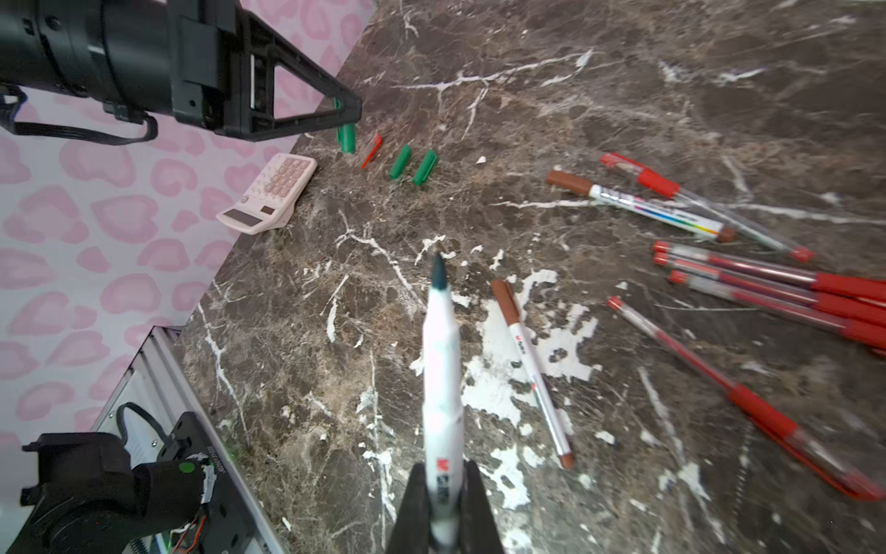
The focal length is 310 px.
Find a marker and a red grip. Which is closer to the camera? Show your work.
Marker: at (441, 408), depth: about 8.5 cm
Red grip: at (780, 424), depth: about 17.4 cm
Comparison: 8.5 < 17.4
Answer: marker
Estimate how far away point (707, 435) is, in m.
0.193
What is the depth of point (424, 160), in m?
0.369
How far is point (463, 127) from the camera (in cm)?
37.4
